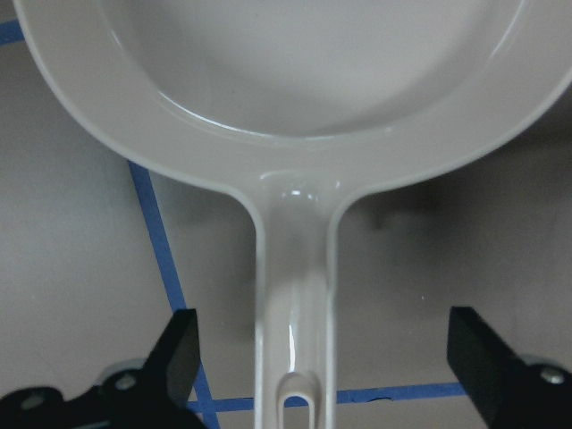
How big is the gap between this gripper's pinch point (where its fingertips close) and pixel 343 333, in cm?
9.7

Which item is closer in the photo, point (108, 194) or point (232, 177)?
point (232, 177)

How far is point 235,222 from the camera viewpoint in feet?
0.758

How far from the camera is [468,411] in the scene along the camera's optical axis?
0.260 metres

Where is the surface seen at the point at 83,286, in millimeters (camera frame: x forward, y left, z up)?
(252, 126, -44)

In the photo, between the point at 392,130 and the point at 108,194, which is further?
the point at 108,194

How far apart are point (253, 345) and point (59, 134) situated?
16.2 cm

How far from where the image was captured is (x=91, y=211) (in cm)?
23.6

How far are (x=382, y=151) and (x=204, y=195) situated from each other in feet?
0.320

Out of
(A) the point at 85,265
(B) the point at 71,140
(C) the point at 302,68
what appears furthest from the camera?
(A) the point at 85,265

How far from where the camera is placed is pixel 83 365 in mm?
271

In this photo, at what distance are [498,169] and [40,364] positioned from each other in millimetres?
302

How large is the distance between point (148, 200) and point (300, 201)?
0.098 metres

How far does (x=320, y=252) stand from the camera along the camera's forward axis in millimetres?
176

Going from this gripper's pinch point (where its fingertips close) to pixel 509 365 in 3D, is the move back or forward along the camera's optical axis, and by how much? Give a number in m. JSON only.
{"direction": "back", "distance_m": 0.051}

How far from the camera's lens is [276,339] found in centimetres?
17.3

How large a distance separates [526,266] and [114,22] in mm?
240

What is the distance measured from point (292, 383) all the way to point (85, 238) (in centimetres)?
14.9

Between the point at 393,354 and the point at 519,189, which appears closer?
the point at 519,189

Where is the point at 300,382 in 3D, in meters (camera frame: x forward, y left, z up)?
(0.173, -0.003, -0.070)

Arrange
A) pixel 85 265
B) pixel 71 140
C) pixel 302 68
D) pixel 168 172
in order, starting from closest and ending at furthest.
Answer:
pixel 168 172 < pixel 302 68 < pixel 71 140 < pixel 85 265

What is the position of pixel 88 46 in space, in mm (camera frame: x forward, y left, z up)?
(178, 88, 71)

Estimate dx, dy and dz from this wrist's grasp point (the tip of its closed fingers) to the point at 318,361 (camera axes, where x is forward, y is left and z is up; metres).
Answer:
(0.014, 0.001, -0.023)

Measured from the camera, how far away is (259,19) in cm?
19.6

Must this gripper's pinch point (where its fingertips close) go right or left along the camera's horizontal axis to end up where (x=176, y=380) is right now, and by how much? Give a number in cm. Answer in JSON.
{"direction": "left", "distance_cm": 4.4}

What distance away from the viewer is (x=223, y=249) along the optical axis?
237 mm

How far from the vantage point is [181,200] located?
22.9cm
